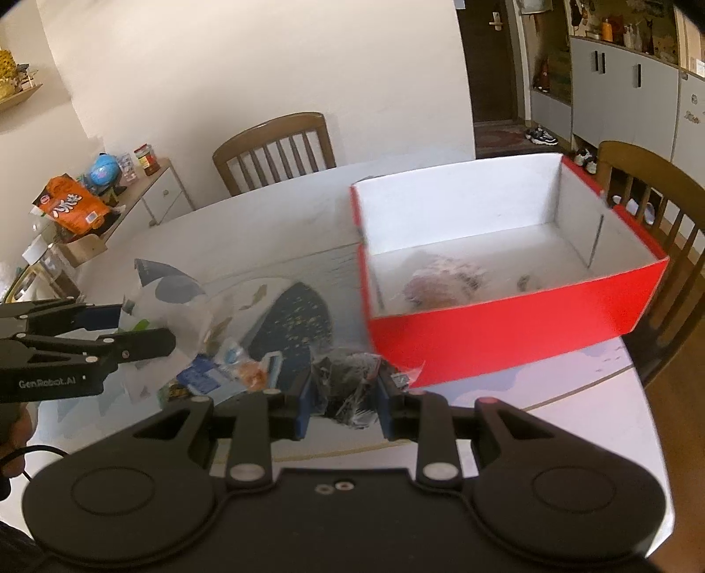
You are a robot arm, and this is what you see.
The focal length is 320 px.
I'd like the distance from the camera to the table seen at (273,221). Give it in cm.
57.4 centimetres.
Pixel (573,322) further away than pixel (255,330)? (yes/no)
No.
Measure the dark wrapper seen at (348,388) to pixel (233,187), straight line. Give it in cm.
123.6 centimetres.
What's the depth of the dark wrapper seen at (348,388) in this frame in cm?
13.5 centimetres.
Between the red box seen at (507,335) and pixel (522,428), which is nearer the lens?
Pixel (522,428).
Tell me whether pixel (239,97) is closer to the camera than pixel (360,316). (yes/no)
No.
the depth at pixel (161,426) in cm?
7.2 centimetres.
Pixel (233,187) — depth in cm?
118.4 centimetres.
